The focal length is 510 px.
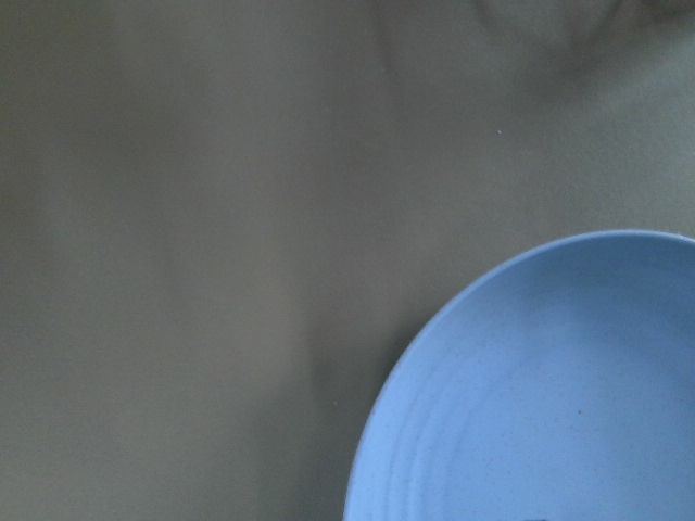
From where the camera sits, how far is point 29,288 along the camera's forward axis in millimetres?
189

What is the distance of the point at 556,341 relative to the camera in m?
0.216

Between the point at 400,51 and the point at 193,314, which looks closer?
the point at 193,314

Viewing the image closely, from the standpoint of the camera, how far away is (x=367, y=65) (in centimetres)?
21.6

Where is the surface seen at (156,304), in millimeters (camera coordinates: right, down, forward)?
(-74, 16, 196)

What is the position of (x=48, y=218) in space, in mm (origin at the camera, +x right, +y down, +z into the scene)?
(-114, -17, 192)

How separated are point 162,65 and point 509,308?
6.73 inches

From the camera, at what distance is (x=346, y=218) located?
0.210 metres

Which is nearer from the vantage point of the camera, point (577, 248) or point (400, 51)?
point (577, 248)

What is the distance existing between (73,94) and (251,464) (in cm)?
16.0

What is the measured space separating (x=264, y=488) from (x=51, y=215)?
0.438ft

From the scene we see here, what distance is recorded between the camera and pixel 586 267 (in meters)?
0.207

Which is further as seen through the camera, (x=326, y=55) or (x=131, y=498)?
(x=326, y=55)

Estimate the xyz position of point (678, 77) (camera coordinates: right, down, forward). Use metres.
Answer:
(0.157, -0.088, 0.238)

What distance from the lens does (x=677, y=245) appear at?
20.3 cm

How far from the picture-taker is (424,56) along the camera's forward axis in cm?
22.0

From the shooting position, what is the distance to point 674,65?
9.39 inches

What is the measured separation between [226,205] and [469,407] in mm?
129

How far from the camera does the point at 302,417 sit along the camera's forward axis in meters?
0.202

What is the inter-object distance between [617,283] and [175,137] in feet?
0.630
